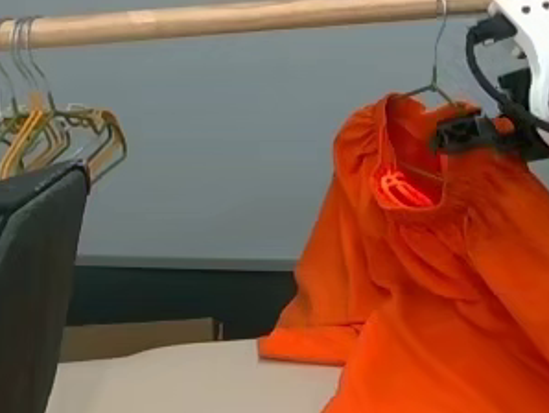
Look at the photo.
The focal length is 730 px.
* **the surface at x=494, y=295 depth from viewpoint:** 59 centimetres
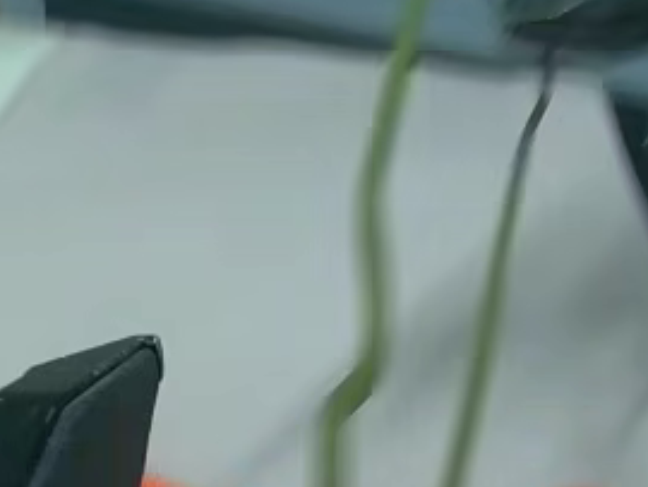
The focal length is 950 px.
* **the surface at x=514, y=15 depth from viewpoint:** 28 centimetres
